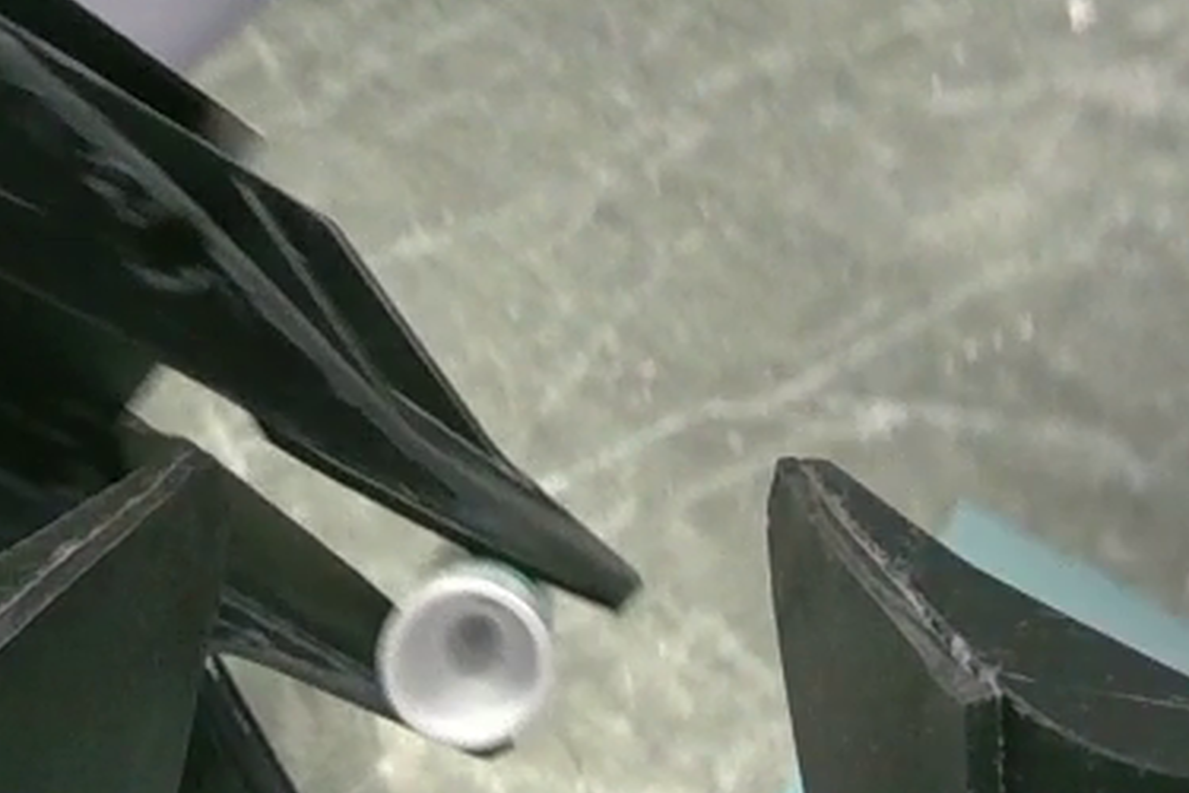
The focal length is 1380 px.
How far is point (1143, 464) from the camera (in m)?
0.47
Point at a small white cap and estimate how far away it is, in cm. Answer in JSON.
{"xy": [464, 645], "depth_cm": 16.4}
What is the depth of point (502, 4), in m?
0.66
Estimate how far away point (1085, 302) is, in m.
0.50
